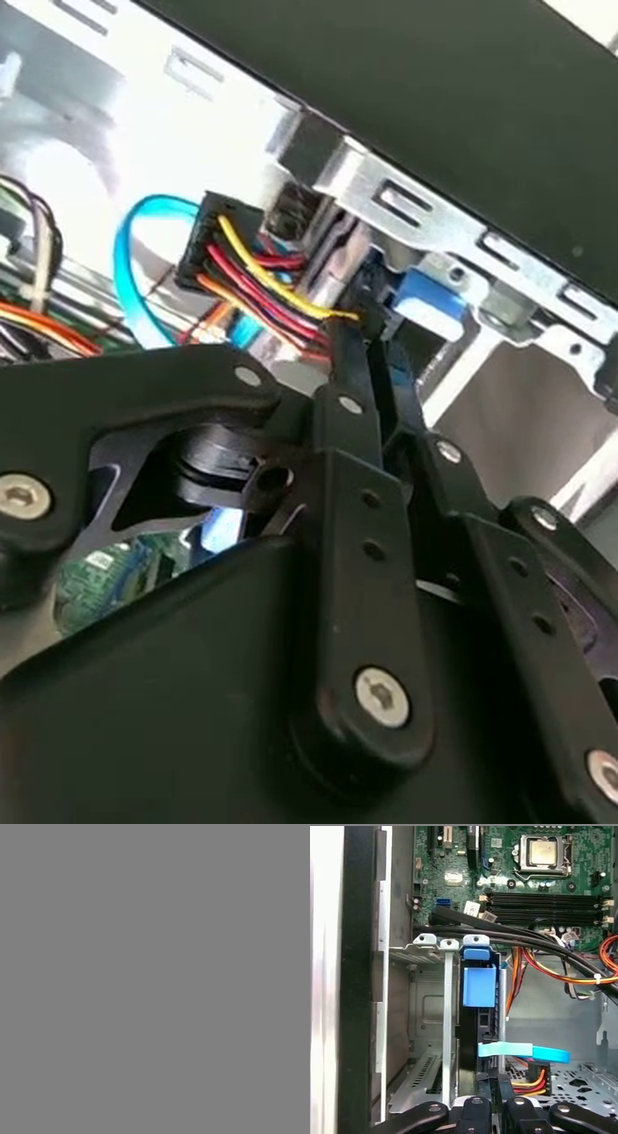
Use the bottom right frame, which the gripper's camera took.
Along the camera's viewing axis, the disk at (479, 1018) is 175 mm out.
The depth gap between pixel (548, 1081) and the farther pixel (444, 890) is 140 mm.
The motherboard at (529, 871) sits 306 mm from the camera.
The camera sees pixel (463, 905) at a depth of 312 mm.
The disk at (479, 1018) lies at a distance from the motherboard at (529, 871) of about 218 mm.
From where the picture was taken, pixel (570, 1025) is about 322 mm away.
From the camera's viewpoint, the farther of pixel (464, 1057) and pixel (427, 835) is pixel (427, 835).
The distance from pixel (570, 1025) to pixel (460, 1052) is 205 mm.
